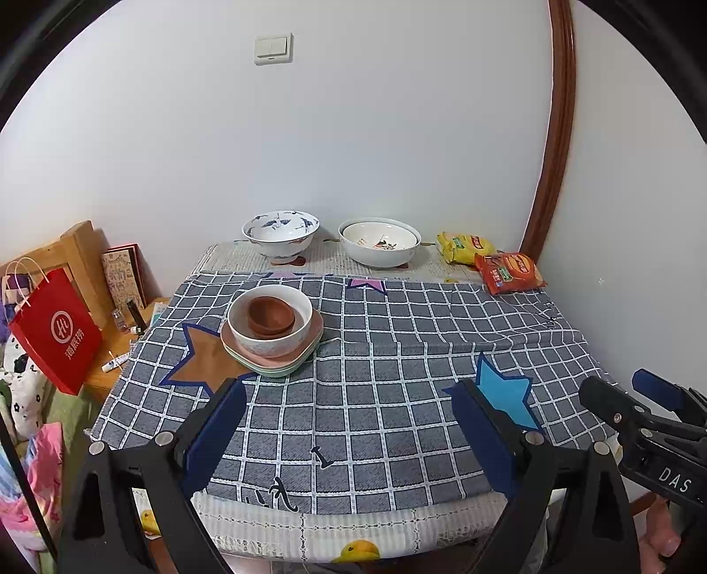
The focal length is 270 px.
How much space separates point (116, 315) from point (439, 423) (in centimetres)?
85.4

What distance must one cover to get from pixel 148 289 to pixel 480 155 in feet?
3.697

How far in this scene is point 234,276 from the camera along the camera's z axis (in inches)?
21.80

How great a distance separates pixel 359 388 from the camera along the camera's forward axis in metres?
0.367

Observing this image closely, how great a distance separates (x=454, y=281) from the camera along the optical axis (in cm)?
58.3

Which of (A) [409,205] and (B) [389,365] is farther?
(A) [409,205]

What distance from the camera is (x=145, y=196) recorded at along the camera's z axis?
57.2 cm

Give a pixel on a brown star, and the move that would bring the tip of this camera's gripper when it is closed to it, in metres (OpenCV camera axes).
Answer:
(198, 362), offset (-0.230, 0.050, 0.234)

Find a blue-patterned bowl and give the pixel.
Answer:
[280, 237]

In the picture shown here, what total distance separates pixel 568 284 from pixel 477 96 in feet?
1.940

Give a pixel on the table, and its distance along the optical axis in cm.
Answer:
[309, 526], 21.9 cm

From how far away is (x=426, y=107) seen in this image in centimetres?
51.9

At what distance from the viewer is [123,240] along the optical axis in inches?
24.96

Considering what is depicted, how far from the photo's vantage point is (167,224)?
0.638 meters

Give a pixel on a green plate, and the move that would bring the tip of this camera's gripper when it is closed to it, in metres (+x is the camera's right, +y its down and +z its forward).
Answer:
(274, 371), offset (-0.100, 0.051, 0.217)

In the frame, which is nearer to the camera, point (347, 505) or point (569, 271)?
point (347, 505)

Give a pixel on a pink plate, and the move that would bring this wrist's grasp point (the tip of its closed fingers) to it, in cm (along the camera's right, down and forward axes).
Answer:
(316, 329), offset (-4.8, -0.2, 26.8)

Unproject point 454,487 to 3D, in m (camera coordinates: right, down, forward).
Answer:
(0.124, 0.213, 0.252)

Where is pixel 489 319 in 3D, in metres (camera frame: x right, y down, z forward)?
(0.285, 0.026, 0.499)

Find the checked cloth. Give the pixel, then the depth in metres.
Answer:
(397,353), 0.405 metres

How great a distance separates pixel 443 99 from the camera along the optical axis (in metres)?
0.503

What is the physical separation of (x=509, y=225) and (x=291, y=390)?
800mm

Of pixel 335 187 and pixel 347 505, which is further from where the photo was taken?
pixel 335 187
